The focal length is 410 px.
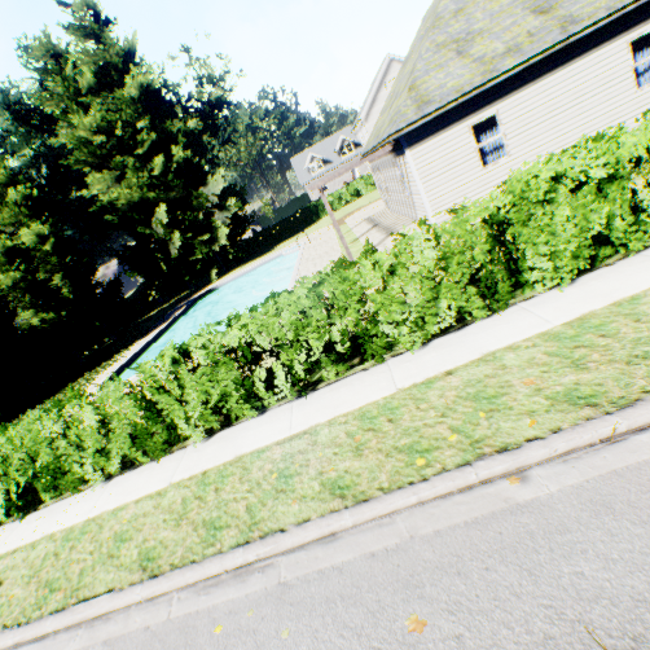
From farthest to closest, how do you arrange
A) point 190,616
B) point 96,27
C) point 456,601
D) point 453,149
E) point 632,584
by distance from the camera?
point 96,27
point 453,149
point 190,616
point 456,601
point 632,584

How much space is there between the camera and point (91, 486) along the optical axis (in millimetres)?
7897

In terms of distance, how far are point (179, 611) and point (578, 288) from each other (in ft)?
22.2

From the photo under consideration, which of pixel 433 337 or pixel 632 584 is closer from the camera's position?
pixel 632 584

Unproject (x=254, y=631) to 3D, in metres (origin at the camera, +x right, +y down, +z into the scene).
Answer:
(-0.64, 2.77, 3.52)

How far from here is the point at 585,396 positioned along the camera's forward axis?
4.30 metres

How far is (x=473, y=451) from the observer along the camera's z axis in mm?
4263

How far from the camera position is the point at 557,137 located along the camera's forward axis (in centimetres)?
1480

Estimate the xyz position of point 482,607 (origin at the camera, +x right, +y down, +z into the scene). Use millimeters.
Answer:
(1136, 2056, 2945)

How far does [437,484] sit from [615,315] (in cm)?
326

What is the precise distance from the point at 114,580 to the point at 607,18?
18.8m

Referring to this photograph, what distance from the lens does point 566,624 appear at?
265 centimetres

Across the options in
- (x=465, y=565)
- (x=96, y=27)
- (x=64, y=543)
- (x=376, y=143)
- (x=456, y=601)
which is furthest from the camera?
(x=96, y=27)

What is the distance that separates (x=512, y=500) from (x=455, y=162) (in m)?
13.6

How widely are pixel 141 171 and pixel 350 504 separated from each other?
129 feet

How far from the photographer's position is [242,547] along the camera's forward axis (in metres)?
4.41

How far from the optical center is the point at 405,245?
24.0 feet

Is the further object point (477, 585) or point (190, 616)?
point (190, 616)

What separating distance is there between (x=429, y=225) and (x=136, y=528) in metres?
6.64

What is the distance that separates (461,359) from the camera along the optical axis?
604 centimetres

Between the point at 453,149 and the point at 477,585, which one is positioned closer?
the point at 477,585

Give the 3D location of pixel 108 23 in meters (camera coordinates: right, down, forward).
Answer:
(-18.31, -25.16, 35.55)

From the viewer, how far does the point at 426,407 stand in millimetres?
5329
